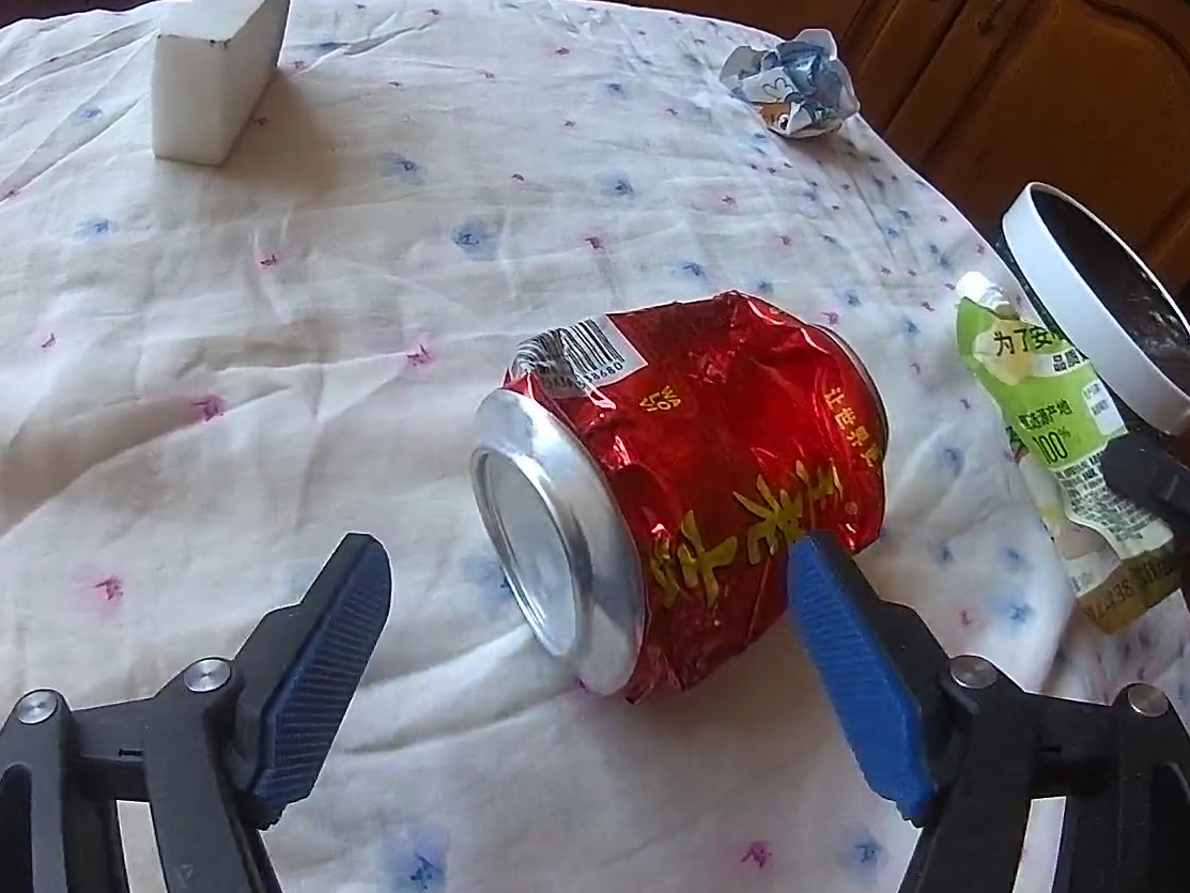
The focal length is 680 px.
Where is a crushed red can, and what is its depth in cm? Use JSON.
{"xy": [688, 493], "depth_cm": 12.4}
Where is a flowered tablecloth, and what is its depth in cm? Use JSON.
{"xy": [153, 333], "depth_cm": 17.4}
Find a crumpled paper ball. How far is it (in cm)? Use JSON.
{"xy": [794, 81], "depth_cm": 34.2}
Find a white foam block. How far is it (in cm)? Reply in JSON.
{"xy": [222, 65], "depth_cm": 19.0}
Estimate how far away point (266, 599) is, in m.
0.14
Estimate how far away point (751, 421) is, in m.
0.14
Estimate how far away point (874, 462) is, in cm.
15.2
